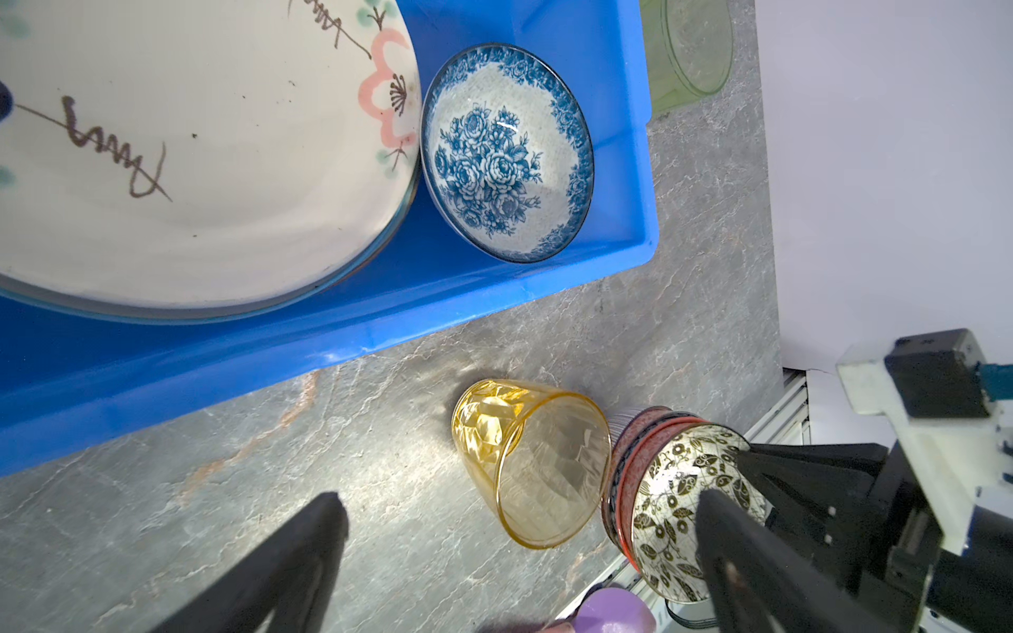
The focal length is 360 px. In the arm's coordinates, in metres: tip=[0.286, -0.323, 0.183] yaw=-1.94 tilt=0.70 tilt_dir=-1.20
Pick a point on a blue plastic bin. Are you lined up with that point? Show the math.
Blue plastic bin: at (111, 359)
Going straight down, the gripper lands at: (373, 390)
Offset right in the image ≈ -0.118 m
Offset up in the image ≈ 0.030 m
Image right, in the arm's axes = (cos(yaw), sin(yaw)) = (cos(-1.94), sin(-1.94)) = (-0.361, -0.933)
Image up, in the arm's axes = (-sin(yaw), cos(yaw)) = (0.933, -0.361)
Move = offset right · image right + offset up · image up = -0.118 · (-0.361, -0.933) + 0.030 · (0.933, -0.361) = (0.071, 0.099) m
Goal = tip + move = (0.286, -0.323) + (0.071, 0.099) = (0.357, -0.224) m
Distance to move = √(0.071² + 0.099²) = 0.122 m
Lined up (within 0.02 m)? 0.122 ≥ 0.02, so no
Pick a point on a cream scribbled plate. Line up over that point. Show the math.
Cream scribbled plate: at (209, 133)
Going straight down, the gripper lands at: (373, 390)
Offset right in the image ≈ -0.077 m
Offset up in the image ≈ 0.126 m
Image right, in the arm's axes = (cos(yaw), sin(yaw)) = (cos(-1.94), sin(-1.94)) = (-0.361, -0.933)
Image up, in the arm's axes = (-sin(yaw), cos(yaw)) = (0.933, -0.361)
Move = offset right · image right + offset up · image up = -0.077 · (-0.361, -0.933) + 0.126 · (0.933, -0.361) = (0.145, 0.026) m
Goal = tip + move = (0.286, -0.323) + (0.145, 0.026) = (0.431, -0.297) m
Distance to move = √(0.145² + 0.026²) = 0.147 m
Lined up before moving (within 0.02 m)? 0.147 ≥ 0.02, so no
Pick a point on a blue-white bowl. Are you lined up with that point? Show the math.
Blue-white bowl: at (508, 156)
Going straight down, the gripper lands at: (373, 390)
Offset right in the image ≈ 0.086 m
Offset up in the image ≈ 0.151 m
Image right, in the arm's axes = (cos(yaw), sin(yaw)) = (cos(-1.94), sin(-1.94)) = (-0.361, -0.933)
Image up, in the arm's axes = (-sin(yaw), cos(yaw)) = (0.933, -0.361)
Move = offset right · image right + offset up · image up = 0.086 · (-0.361, -0.933) + 0.151 · (0.933, -0.361) = (0.110, -0.135) m
Goal = tip + move = (0.286, -0.323) + (0.110, -0.135) = (0.396, -0.458) m
Distance to move = √(0.110² + (-0.135)²) = 0.174 m
Lined up (within 0.02 m)? 0.174 ≥ 0.02, so no
